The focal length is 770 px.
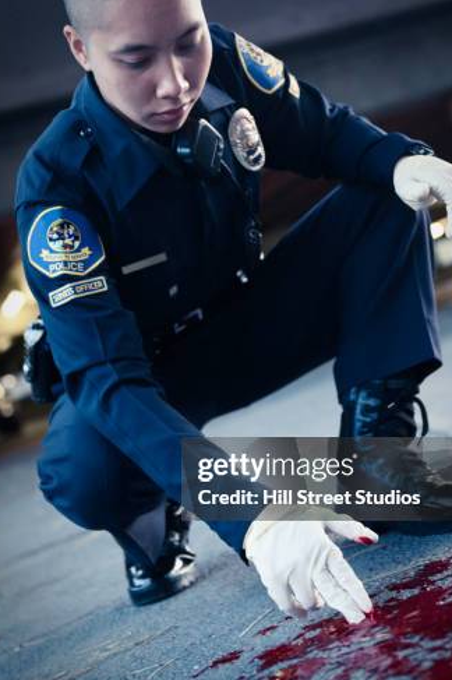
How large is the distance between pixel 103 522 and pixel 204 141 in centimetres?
73

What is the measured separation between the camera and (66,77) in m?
5.44

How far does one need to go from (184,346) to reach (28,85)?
4.39 m

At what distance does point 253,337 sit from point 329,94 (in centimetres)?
494

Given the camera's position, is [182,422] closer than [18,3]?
Yes

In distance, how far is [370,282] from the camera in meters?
1.50

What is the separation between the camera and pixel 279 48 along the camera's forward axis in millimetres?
5988

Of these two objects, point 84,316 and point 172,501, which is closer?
point 84,316

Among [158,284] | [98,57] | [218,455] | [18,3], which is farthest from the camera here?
[18,3]

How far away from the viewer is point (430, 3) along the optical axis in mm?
5957

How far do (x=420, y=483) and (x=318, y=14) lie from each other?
524 centimetres

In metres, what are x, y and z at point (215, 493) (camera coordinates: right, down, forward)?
(-0.01, 0.20, 1.01)

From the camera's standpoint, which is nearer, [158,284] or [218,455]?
[218,455]

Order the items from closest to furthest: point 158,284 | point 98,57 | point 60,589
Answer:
point 98,57 < point 158,284 < point 60,589

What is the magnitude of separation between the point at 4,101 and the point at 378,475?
483 centimetres

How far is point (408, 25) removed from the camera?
6292 millimetres

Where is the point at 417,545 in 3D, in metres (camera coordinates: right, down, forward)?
(0.32, 0.34, 1.28)

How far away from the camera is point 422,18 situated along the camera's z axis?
6.27 meters

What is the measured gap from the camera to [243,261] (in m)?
1.63

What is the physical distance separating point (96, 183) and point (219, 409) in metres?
0.61

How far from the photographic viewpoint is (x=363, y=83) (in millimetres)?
6266

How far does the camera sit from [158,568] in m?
1.58

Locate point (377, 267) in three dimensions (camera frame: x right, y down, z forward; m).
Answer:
(0.30, -0.14, 1.50)
